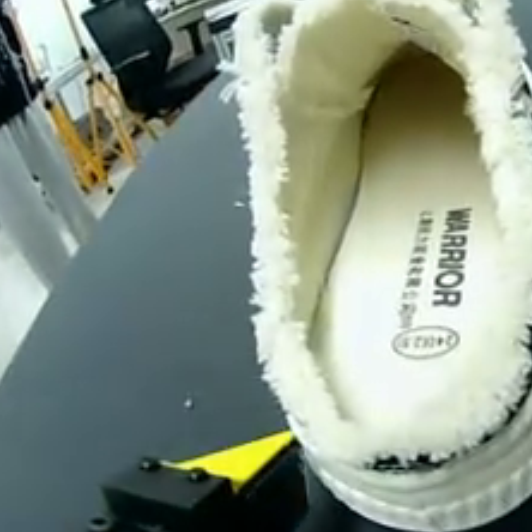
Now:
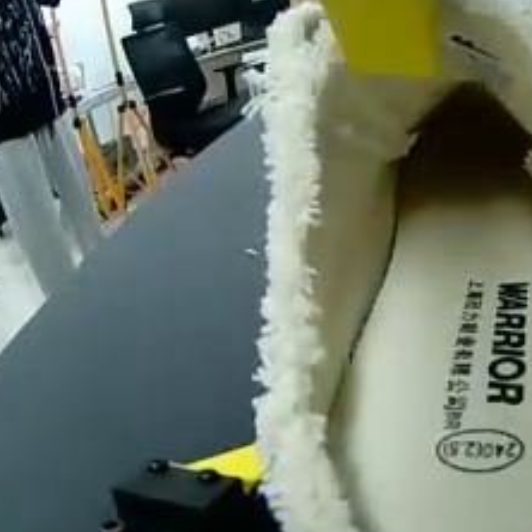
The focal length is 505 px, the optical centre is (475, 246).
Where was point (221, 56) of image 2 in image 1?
[183, 14]
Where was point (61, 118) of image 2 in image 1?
[32, 104]
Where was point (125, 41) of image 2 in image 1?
[85, 16]
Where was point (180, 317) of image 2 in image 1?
[183, 271]
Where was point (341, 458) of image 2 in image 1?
[319, 352]
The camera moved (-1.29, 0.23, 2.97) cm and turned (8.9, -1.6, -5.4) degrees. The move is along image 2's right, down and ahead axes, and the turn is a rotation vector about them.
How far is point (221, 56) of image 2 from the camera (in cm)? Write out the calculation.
Same point in image 1: (183, 14)
Lens distortion: too large to triangulate
Depth by eye ≈ 247.0 cm
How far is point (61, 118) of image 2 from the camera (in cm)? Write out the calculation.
Same point in image 1: (32, 104)
Lens distortion: too large to triangulate
Depth by eye ≈ 138.5 cm
